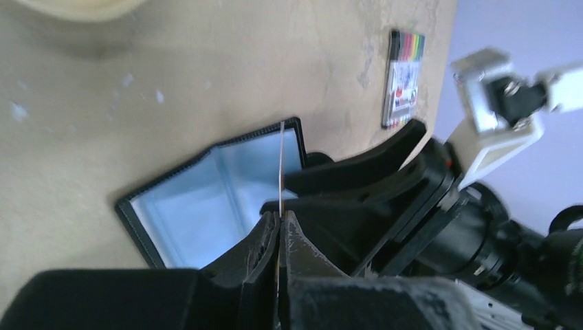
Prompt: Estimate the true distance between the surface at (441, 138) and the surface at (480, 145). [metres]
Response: 0.58 metres.

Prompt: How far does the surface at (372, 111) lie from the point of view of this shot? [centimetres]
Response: 42 centimetres.

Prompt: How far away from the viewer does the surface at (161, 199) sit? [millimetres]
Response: 208 millimetres.

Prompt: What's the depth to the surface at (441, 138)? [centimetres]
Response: 68 centimetres.

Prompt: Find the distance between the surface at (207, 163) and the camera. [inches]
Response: 9 inches.

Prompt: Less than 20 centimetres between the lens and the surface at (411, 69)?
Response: No.

